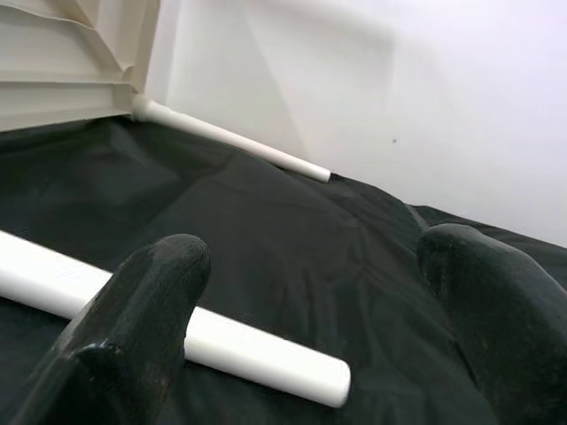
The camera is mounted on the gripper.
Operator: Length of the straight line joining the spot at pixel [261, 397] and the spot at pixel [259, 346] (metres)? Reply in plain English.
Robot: My estimate is 0.025 meters.
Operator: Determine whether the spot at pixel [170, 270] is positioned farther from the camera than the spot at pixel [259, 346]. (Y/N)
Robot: N.
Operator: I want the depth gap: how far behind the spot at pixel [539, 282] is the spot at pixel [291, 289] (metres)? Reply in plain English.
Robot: Close to 0.217 meters.
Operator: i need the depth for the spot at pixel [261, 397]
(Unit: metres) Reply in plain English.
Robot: I'd estimate 0.184 meters.
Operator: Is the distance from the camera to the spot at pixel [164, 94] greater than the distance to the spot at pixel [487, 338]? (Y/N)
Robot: Y.
